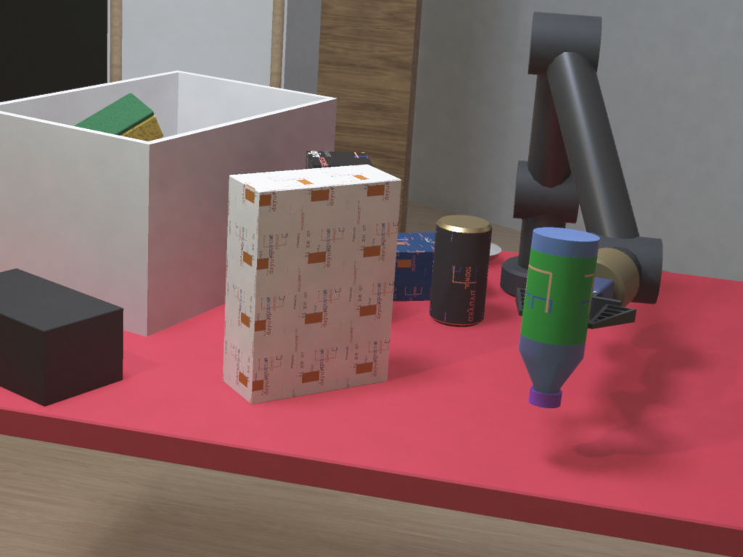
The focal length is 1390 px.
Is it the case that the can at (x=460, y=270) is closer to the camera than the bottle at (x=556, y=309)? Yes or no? No.
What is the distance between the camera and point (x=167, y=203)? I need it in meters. 1.54m.
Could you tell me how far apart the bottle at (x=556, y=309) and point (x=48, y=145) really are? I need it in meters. 0.64m.
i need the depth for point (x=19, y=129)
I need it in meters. 1.58m.
